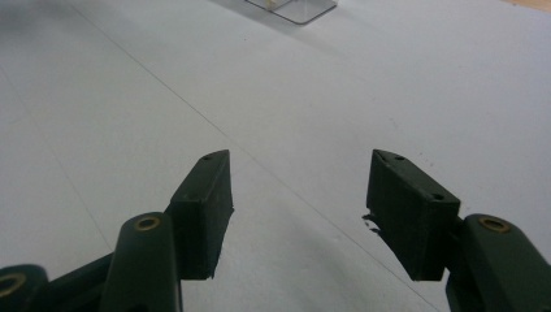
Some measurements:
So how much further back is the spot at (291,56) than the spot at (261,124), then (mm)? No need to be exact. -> Approx. 46 millimetres
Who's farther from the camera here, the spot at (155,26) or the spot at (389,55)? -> The spot at (155,26)
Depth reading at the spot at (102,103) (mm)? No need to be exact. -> Approx. 222 millimetres
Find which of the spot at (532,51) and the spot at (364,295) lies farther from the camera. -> The spot at (532,51)
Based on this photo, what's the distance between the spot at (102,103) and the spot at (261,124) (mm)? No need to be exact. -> Approx. 131 millimetres
